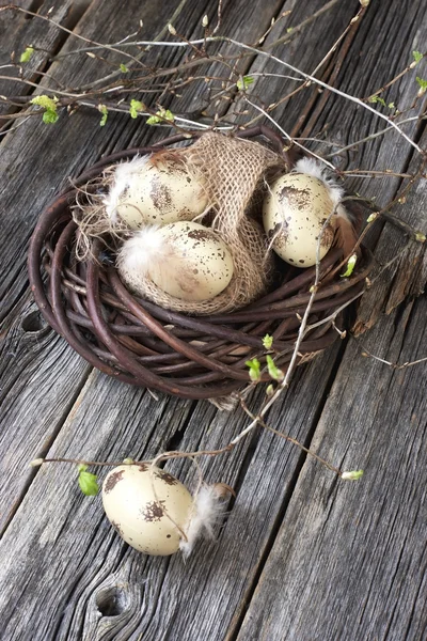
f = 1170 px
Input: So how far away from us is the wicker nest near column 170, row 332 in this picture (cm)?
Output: Its depth is about 41.9 cm.
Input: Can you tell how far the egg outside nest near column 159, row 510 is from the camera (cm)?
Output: Roughly 39.6 cm.
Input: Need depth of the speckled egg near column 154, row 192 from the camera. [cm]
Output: Roughly 43.0 cm from the viewpoint.
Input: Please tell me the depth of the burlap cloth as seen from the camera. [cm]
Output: 43.4 cm from the camera.
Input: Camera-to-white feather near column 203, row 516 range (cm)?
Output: Depth: 40.9 cm.
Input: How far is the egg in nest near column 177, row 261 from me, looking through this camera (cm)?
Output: It's 41.5 cm away.
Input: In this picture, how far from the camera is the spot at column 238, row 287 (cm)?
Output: Roughly 42.7 cm.
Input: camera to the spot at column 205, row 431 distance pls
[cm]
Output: I'd estimate 44.9 cm.
